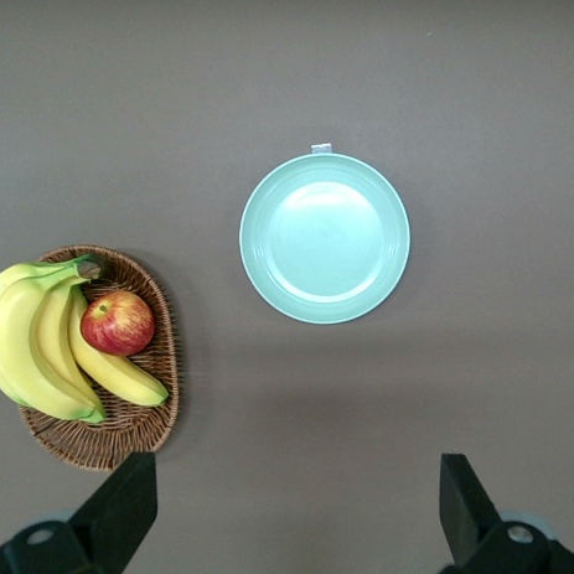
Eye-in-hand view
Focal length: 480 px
Return the name of the smaller real object: the apple or the plate at (324, 223). the apple
Quick one: in the image, is the plate at (324, 223) right of the apple or left of it? right
In camera-relative terms, what left/right, up/down and forward/back movement carries the basket at (134, 428) to the position of the plate at (324, 223)? No need to be exact. 24 centimetres to the right, 25 centimetres up and 3 centimetres back
In this photo, which way must the apple travel vertically to reach the basket at (134, 428): up or down? down
